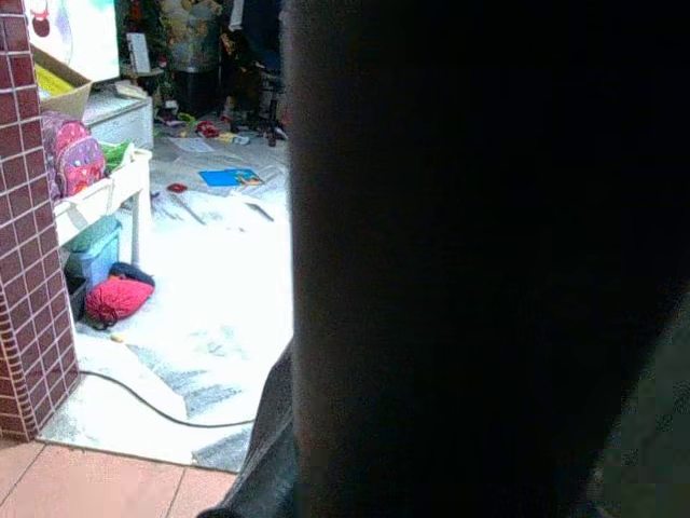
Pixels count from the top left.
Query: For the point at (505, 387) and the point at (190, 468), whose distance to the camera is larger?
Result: the point at (190, 468)
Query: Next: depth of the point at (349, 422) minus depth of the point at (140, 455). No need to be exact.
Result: -0.83 meters
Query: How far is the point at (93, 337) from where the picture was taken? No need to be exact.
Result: 1.14 meters
